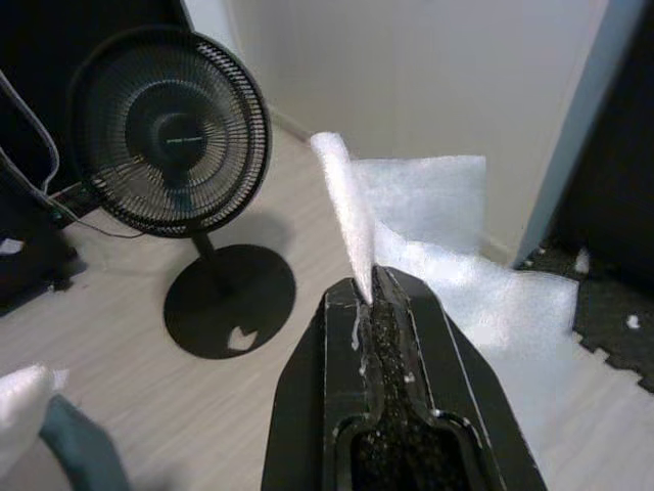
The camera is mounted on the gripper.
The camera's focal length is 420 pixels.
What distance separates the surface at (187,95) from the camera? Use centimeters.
Looks like 67.7 cm.
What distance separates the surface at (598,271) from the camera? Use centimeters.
Looks like 92.4 cm.
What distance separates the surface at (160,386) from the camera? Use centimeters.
Looks like 90.7 cm.
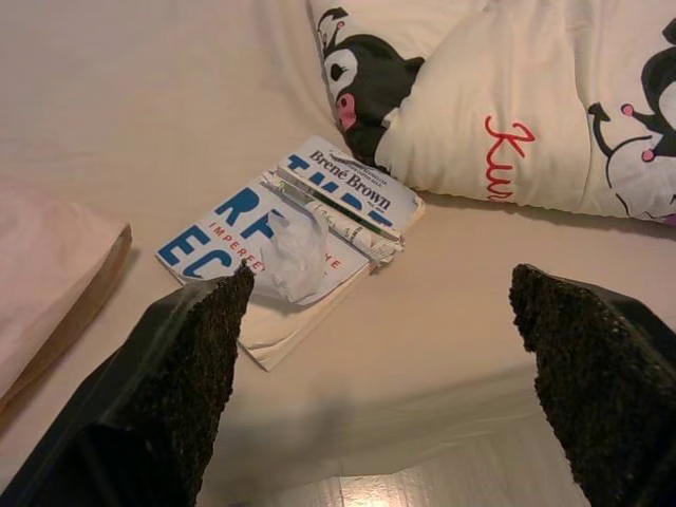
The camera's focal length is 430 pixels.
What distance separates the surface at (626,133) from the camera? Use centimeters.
Looks like 35.1 cm.
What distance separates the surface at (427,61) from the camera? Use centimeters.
Looks like 41.3 cm.
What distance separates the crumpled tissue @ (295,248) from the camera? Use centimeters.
Looks like 36.6 cm.
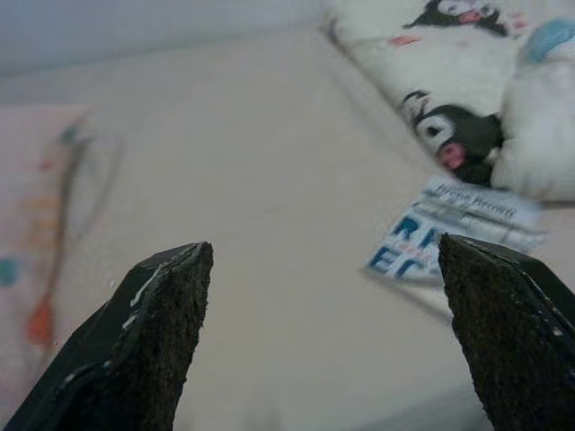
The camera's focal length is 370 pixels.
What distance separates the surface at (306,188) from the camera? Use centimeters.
Looks like 54.1 cm.
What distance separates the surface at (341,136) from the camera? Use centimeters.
Looks like 61.5 cm.
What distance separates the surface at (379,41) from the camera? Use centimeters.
Looks like 73.9 cm.
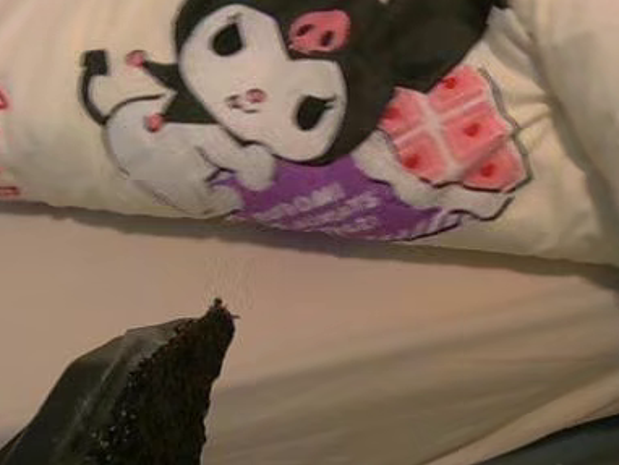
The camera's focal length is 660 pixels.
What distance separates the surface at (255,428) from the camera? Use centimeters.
Looks like 43.4 cm.
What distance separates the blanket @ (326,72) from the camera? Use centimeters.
Looks like 39.2 cm.
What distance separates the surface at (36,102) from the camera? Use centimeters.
Looks like 41.3 cm.
